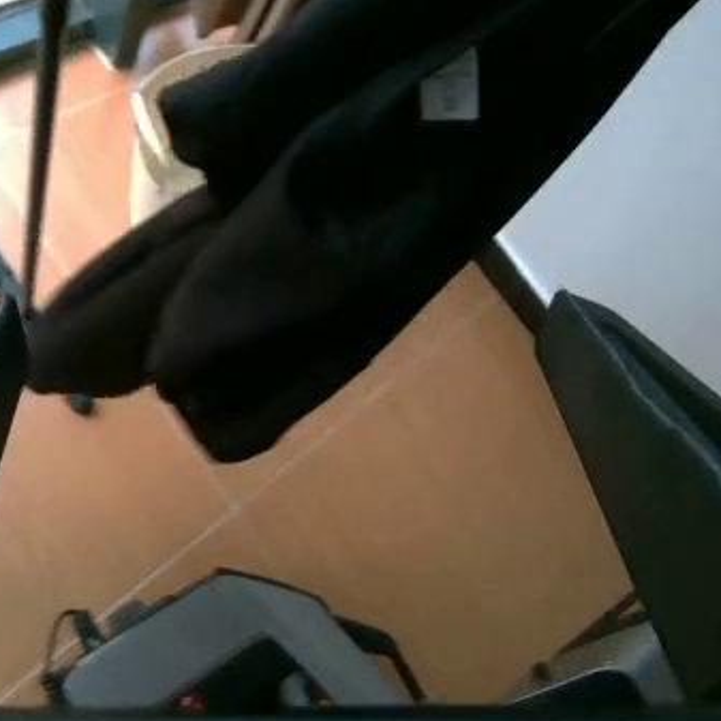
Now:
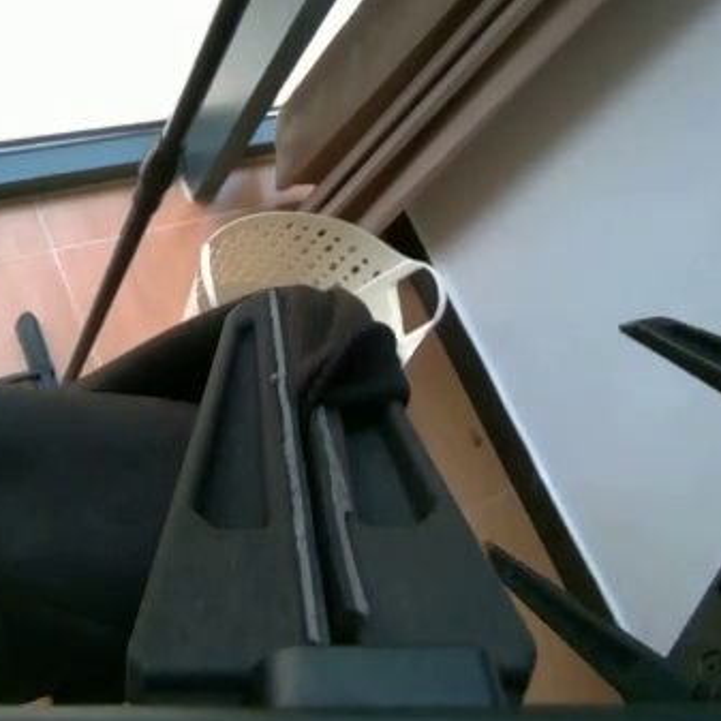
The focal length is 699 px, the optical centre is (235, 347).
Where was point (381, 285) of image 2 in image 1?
hidden
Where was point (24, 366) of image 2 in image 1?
out of view
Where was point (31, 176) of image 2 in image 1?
out of view
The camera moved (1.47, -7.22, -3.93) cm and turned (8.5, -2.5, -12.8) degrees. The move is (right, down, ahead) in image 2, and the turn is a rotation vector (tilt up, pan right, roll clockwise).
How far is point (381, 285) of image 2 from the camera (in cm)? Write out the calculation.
In image 1: hidden, so can't triangulate
Depth ≈ 129.7 cm
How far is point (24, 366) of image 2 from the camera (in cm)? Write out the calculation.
In image 1: out of view, so can't triangulate
Depth ≈ 133.0 cm
